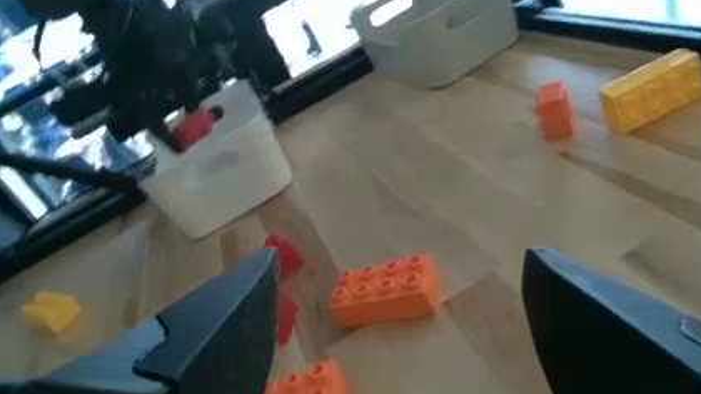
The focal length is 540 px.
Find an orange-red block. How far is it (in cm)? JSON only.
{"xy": [551, 106], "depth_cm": 40.4}
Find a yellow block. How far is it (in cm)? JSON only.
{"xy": [663, 85], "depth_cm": 36.8}
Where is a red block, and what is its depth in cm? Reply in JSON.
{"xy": [291, 261], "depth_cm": 42.0}
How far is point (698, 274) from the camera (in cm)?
25.9
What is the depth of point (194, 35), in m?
0.507
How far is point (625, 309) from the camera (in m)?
0.076
